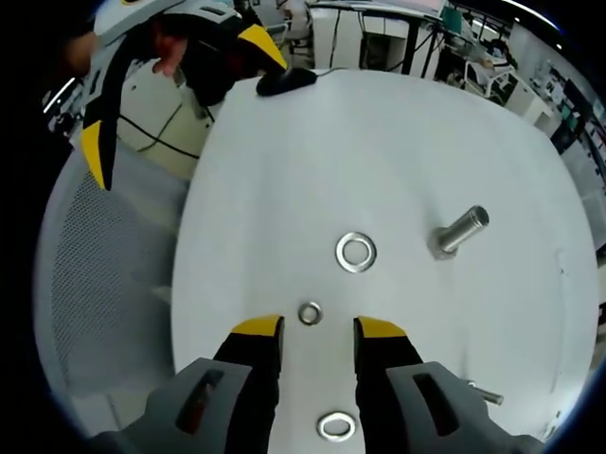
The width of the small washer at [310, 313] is 19 millimetres.
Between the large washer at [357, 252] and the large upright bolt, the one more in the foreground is the large upright bolt.
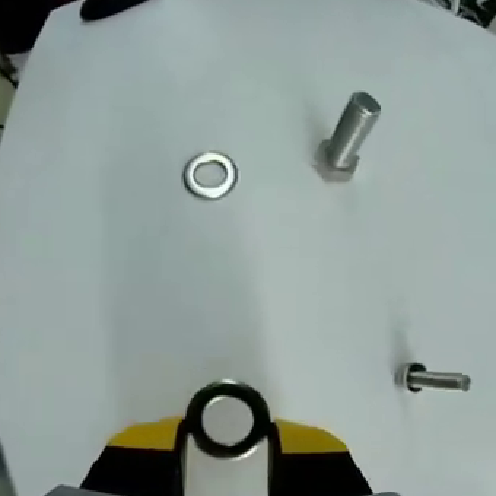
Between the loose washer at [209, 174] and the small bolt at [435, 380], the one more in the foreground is the small bolt.
